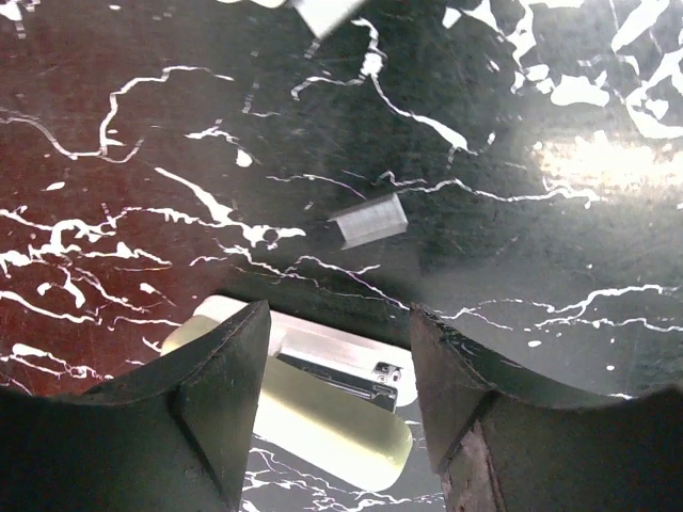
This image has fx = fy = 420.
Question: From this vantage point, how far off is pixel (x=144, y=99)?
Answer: The camera is 0.152 metres from pixel (x=144, y=99).

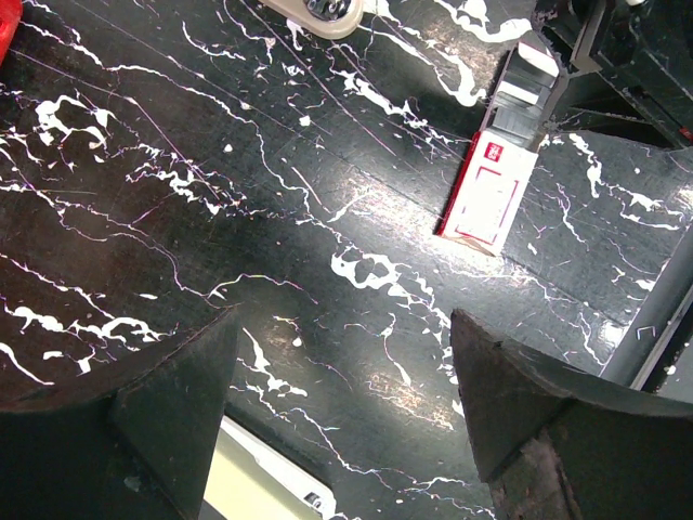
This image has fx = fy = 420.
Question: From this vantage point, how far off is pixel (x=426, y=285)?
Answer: The camera is 0.272 metres from pixel (x=426, y=285).

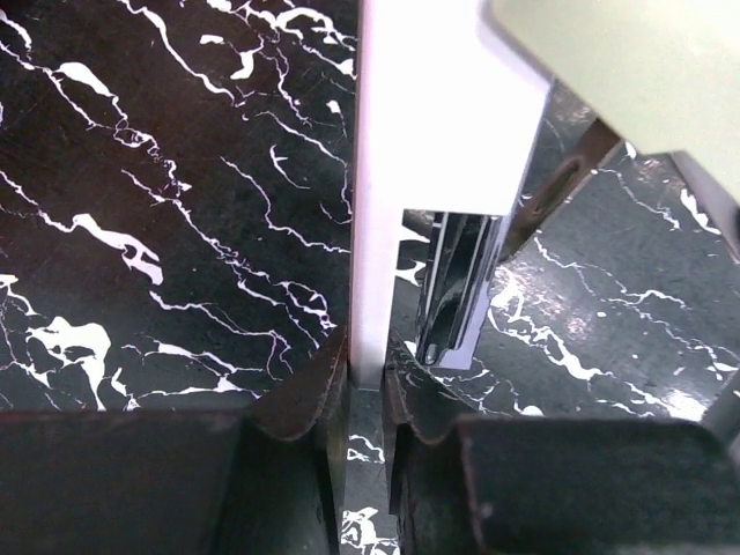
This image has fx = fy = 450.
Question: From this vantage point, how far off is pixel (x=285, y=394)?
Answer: The camera is 0.090 metres from pixel (x=285, y=394).

